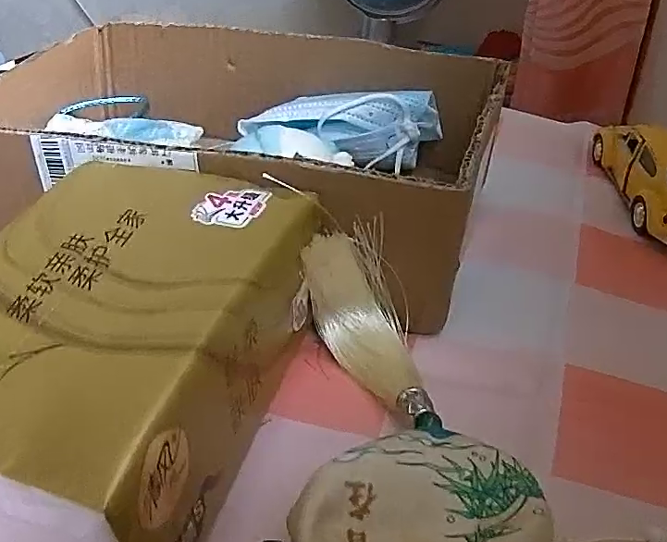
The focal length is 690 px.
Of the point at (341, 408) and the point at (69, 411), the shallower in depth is the point at (69, 411).
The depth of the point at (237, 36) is 0.347 metres.
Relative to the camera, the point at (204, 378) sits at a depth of 0.160 metres.
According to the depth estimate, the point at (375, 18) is 1.102 metres from the camera.
